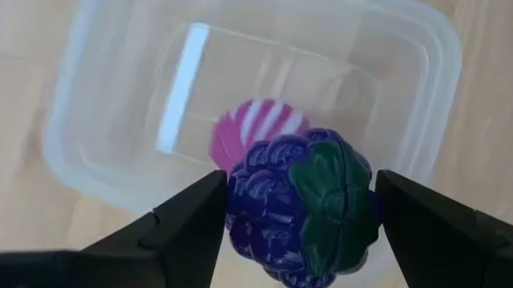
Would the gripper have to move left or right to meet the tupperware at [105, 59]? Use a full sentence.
The tupperware at [105, 59] lies to the gripper's left.
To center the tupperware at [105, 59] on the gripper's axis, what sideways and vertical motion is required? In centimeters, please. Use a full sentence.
The alignment correction needed for the tupperware at [105, 59] in the tool frame is 12.0 cm left and 2.9 cm up.
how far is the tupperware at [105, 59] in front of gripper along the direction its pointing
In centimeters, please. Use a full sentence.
The axial distance from the jaws to the tupperware at [105, 59] is 11.1 cm.
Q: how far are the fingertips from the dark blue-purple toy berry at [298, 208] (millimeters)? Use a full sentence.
Right now, the dark blue-purple toy berry at [298, 208] is 21 mm from the gripper tips.
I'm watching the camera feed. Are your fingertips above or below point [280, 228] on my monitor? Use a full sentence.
In the image, the fingertips are above point [280, 228].
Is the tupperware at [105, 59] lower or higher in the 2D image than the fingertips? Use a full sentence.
The tupperware at [105, 59] is higher in the 2D image.
